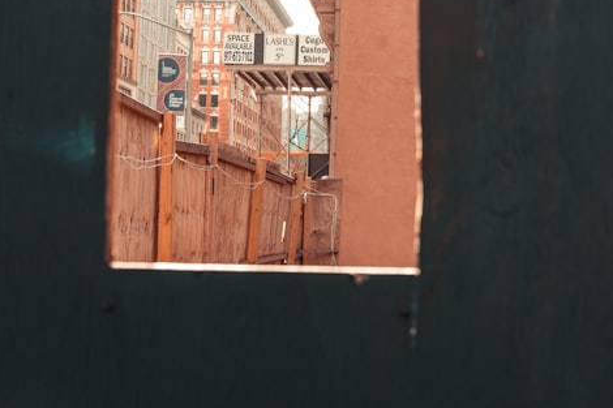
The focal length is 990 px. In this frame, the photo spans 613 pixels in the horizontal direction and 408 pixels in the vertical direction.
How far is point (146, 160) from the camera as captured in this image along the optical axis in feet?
25.0

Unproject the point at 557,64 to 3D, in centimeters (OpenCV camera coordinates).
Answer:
(59, -33, 230)

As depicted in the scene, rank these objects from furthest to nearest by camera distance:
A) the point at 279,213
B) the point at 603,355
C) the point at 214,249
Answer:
the point at 279,213, the point at 214,249, the point at 603,355

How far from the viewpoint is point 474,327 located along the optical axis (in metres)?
2.32

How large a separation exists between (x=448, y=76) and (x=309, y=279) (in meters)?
0.58

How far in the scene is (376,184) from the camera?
1039cm

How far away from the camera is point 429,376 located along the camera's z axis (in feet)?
7.67

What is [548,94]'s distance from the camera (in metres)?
2.31

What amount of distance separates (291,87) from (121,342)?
107 ft

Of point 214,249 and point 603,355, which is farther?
point 214,249

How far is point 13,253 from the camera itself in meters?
2.52

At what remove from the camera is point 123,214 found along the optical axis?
22.4ft

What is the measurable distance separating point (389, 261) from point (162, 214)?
2956 millimetres

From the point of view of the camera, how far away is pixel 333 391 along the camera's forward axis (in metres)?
2.37

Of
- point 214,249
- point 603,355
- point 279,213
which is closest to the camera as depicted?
point 603,355

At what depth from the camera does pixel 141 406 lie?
8.04ft

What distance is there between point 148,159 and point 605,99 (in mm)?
5740

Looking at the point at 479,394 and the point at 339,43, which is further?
the point at 339,43

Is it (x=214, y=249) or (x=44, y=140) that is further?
(x=214, y=249)

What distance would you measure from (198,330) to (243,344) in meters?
0.11

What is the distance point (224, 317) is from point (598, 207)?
918 mm

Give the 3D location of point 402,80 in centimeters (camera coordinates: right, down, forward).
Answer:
(104, -134, 1069)

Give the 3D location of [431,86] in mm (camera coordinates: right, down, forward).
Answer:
(296, -278, 2336)
